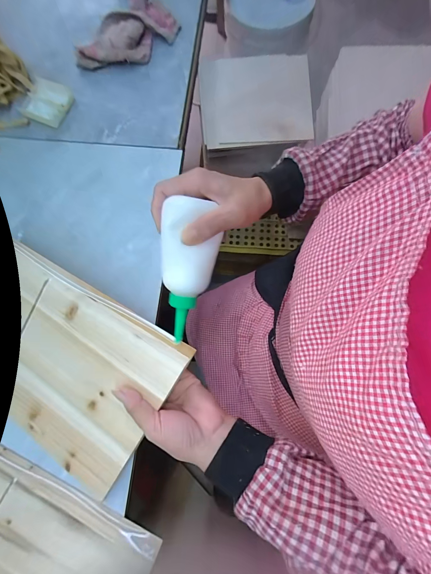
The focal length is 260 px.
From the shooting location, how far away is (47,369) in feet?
1.068

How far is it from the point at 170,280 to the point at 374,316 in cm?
19.0

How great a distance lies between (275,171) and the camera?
0.298 m

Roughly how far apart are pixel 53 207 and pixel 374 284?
1.492 feet

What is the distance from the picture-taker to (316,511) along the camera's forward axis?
226 millimetres

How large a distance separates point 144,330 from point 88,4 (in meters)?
0.651

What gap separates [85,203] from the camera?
41.6 cm

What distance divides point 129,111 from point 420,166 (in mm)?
447

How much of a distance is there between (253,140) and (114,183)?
0.259 m

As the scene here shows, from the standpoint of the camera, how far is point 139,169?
425mm

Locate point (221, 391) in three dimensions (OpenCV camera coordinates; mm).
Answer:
(11, 199, 495)

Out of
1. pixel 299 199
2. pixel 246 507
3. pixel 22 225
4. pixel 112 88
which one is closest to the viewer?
pixel 246 507

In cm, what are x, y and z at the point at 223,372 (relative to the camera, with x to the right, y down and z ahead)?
(1.5, 16.4, 49.9)

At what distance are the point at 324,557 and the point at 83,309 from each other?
0.329 meters

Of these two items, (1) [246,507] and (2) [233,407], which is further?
(2) [233,407]

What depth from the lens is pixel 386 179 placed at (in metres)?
0.175

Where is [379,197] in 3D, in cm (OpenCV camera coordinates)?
(11.1, -6.0, 17.5)

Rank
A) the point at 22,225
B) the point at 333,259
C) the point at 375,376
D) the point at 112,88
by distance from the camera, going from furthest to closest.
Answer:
the point at 112,88
the point at 22,225
the point at 333,259
the point at 375,376

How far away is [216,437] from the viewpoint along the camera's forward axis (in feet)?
0.911

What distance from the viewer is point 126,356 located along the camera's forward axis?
0.301 meters

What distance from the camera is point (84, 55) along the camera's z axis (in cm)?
43.7

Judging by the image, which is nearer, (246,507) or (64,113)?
(246,507)

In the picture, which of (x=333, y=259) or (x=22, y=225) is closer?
(x=333, y=259)
